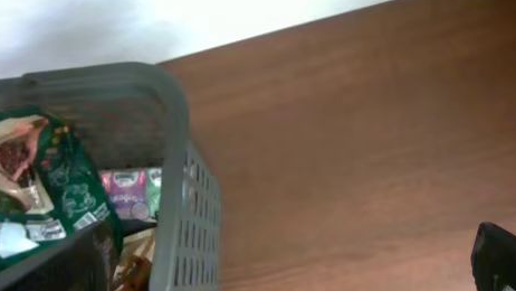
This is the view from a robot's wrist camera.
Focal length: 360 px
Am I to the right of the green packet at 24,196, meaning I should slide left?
Yes
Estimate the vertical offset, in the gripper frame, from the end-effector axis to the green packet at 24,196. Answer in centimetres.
down: 18.2
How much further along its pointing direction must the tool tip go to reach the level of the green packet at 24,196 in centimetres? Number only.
24.5
